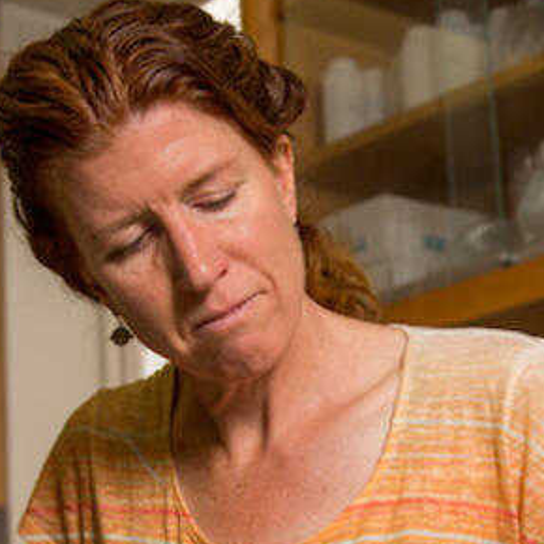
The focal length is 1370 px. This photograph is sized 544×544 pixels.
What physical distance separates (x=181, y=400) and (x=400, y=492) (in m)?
0.29

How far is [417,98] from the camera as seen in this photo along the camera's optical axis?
204 cm

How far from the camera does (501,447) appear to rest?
1.00 metres

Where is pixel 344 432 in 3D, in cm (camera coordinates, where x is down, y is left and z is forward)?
(13, -6, 110)

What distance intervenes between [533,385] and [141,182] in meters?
0.33

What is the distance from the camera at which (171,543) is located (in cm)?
112

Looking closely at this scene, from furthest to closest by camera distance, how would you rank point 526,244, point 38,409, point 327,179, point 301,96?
point 38,409 > point 327,179 > point 526,244 > point 301,96

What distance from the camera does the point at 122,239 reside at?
102cm

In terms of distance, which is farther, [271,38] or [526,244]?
[271,38]

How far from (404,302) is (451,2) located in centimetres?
44

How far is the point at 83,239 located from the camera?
1058 millimetres

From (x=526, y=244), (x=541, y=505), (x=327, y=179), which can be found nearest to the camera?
(x=541, y=505)

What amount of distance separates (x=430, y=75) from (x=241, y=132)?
1.03 m

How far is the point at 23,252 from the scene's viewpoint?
3.30 metres

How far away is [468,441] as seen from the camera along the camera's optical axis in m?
1.03

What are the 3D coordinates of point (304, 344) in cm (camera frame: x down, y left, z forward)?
(6, -3, 114)

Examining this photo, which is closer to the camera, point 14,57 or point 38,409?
point 14,57

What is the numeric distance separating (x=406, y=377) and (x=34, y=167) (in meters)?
0.33

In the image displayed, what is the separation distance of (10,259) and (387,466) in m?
2.38

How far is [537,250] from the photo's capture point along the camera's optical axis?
177 cm

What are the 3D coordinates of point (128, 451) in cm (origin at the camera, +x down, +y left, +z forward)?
(16, 13, 121)

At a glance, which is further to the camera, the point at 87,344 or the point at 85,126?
the point at 87,344

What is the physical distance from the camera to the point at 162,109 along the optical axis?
1.01m
